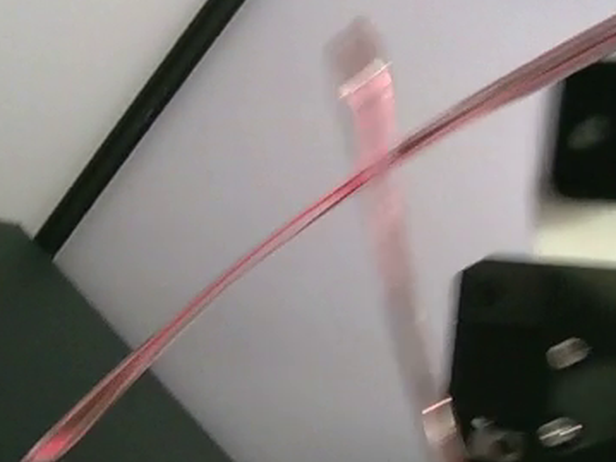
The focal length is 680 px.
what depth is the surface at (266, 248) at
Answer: 33.7 inches.
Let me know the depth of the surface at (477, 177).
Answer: 31.4 inches.
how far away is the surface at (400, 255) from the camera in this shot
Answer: 32.1 inches.
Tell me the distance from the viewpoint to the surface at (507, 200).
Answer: 30.8 inches.
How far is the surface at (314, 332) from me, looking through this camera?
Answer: 32.9 inches.
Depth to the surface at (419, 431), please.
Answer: 30.7 inches.
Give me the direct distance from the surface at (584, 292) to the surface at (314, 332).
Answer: 26.4 inches.
